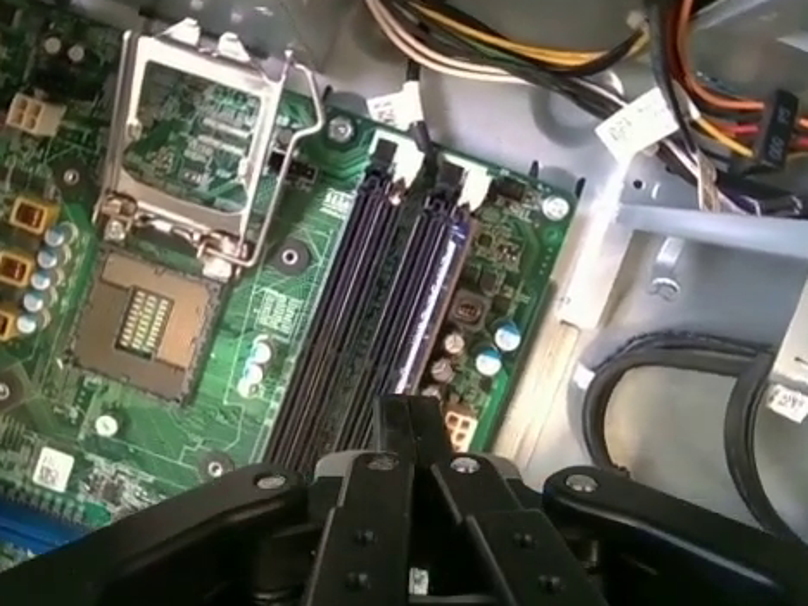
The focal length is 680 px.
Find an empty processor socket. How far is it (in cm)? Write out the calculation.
Location: (151, 311)
Edge pixels: (86, 303), (208, 348)
Span in the image = sqrt((208 - 86)^2 + (348 - 303)^2) = 130 px
Actual span ≈ 4.2 cm
Depth = focal length * actual span / span in the image = 680 * 4.2 / 130 = 22.0 cm
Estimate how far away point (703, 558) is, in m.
0.091
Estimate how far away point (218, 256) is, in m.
0.214
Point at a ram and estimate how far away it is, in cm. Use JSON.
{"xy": [432, 297], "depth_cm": 19.6}
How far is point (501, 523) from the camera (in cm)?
9.5
